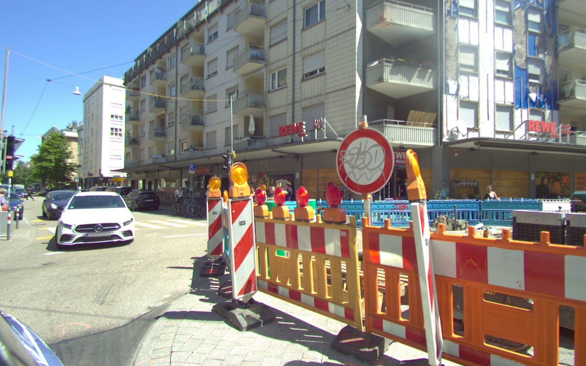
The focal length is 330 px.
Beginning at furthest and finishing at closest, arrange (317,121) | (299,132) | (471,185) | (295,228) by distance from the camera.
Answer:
(317,121), (299,132), (295,228), (471,185)

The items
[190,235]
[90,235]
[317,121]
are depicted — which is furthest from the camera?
[317,121]

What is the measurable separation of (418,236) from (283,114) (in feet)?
35.1

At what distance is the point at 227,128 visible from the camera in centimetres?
2316

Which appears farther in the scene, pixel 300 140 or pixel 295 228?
pixel 300 140

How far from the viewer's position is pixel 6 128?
45.6 ft

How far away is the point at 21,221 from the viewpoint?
17.8 metres

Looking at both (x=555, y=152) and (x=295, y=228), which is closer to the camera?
(x=295, y=228)

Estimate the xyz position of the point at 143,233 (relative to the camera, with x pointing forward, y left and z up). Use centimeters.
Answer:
(1161, 527, -174)

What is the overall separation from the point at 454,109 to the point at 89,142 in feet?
182

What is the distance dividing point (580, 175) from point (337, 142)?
50.5 ft

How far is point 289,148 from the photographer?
16368mm

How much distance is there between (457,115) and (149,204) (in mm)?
20732

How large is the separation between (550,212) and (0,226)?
1372 cm

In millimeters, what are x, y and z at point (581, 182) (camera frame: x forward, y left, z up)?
(18839, -16551, 34)

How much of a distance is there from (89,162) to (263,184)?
45.9 metres

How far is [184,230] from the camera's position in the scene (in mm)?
13119

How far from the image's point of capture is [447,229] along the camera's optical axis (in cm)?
1208

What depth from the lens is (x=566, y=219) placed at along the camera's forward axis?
42.0 feet

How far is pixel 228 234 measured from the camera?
1178cm

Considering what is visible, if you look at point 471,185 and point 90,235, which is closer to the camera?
point 471,185

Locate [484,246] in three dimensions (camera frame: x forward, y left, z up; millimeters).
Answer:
(9558, -5577, -1787)

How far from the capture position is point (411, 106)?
16.9m
